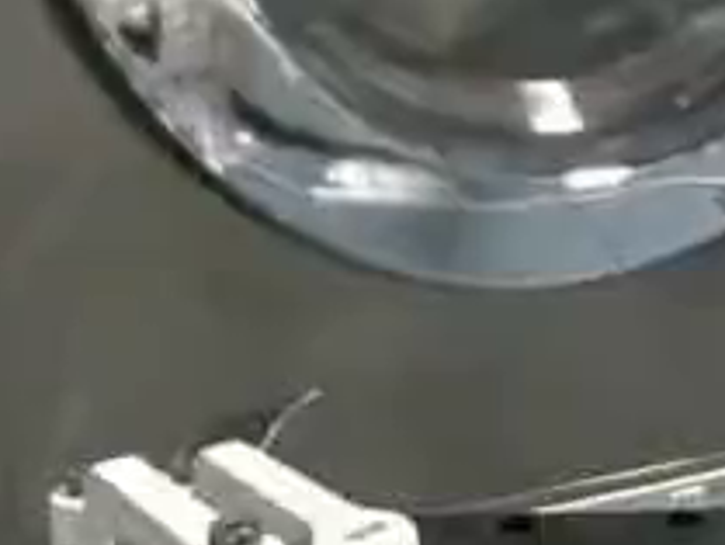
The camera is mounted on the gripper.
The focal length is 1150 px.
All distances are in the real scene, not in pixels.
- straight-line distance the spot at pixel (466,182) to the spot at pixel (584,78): 10.8 cm
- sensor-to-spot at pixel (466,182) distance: 59.3 cm
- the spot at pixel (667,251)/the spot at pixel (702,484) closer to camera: the spot at pixel (667,251)
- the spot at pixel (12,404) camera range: 62.4 cm
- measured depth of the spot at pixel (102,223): 59.5 cm
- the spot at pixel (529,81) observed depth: 63.7 cm
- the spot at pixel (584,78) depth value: 64.2 cm
